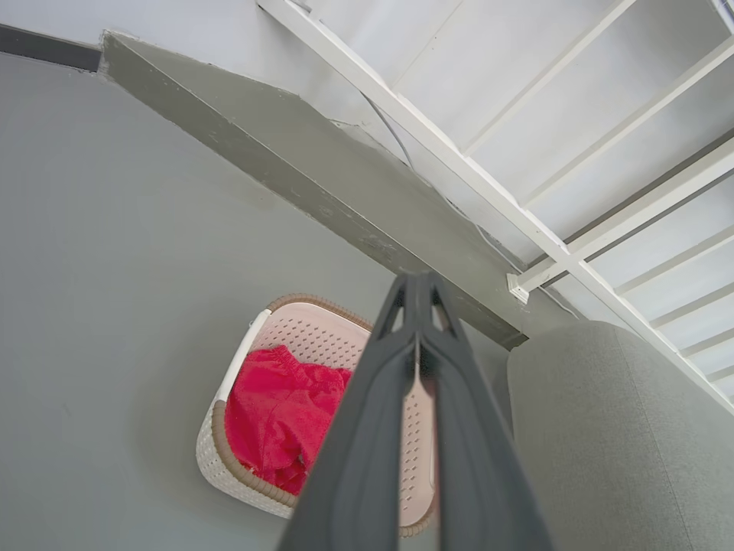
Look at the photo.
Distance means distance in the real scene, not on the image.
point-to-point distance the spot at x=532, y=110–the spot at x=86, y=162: 35.8 inches
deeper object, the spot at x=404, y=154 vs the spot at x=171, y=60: the spot at x=404, y=154
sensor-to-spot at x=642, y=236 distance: 38.8 inches
